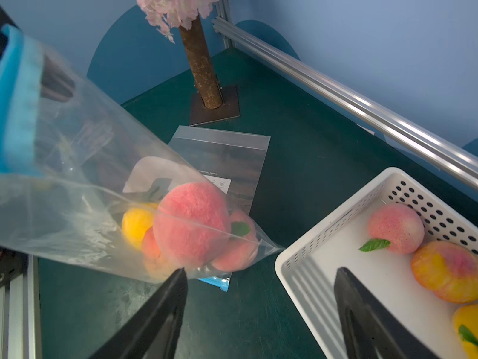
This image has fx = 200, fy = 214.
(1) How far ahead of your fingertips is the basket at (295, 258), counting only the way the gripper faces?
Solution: 6.0 in
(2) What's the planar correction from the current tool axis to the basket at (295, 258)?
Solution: right by 2.3 in / down by 6.3 in
